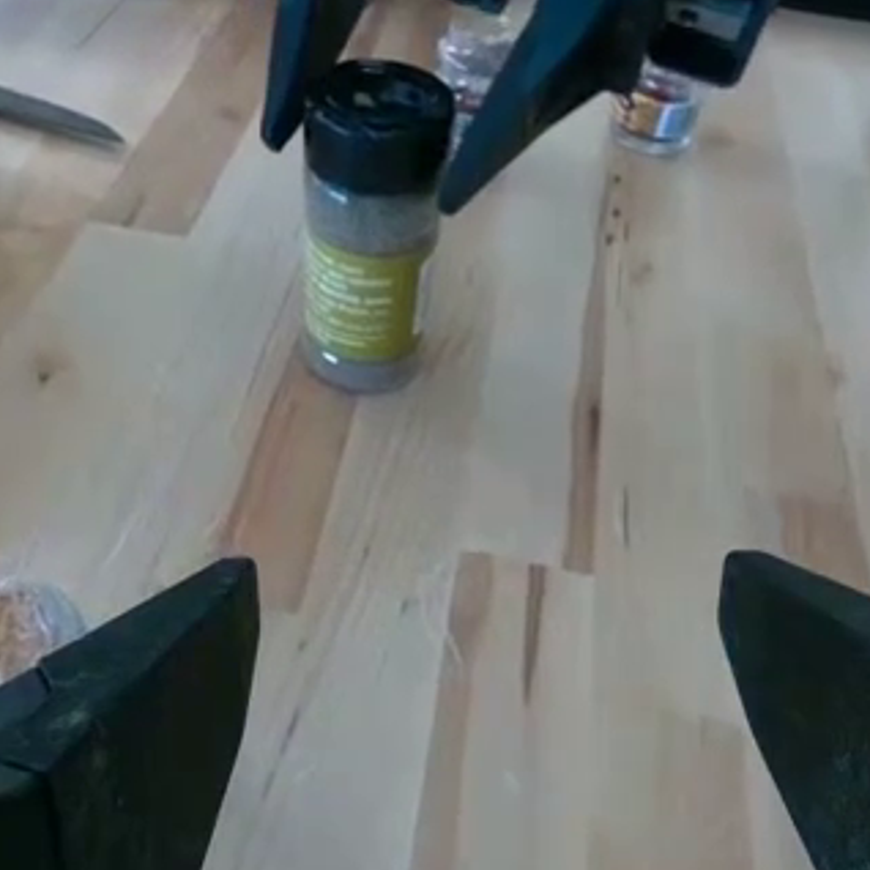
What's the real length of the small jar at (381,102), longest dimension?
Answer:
Around 11.0 cm, longest side.
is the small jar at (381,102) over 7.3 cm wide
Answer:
Nope.
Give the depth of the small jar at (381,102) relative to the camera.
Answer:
Roughly 25.2 cm from the viewpoint.
